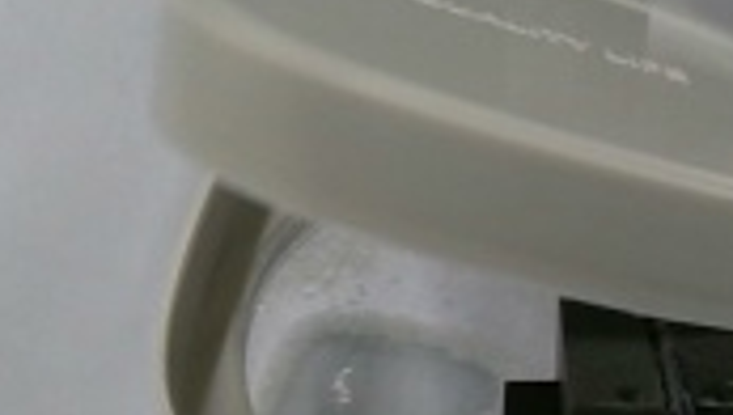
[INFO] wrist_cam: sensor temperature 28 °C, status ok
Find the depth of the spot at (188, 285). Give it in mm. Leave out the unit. 106
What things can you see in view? pale lid with lettering, open container, dark blocky parts, plain grey surface
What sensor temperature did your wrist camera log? 28 °C
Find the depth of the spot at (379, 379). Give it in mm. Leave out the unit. 222
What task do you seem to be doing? possibly opening or closing a lid
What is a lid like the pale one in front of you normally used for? covering a container
